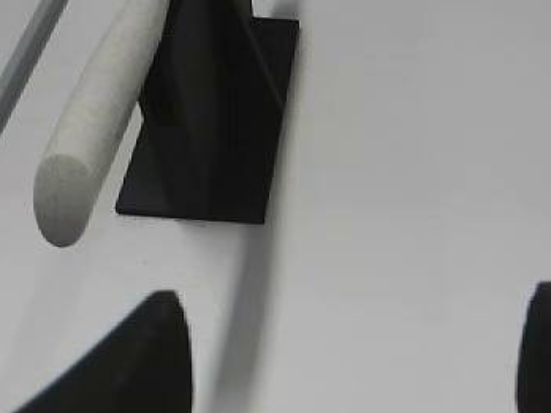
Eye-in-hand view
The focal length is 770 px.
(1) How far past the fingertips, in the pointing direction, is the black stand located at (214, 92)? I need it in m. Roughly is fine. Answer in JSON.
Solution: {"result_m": 0.29}
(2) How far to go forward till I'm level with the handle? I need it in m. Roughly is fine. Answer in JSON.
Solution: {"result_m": 0.14}
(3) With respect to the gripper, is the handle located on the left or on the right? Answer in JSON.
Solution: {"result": "left"}
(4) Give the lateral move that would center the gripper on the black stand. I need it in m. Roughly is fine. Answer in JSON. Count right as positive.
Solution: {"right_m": -0.07}
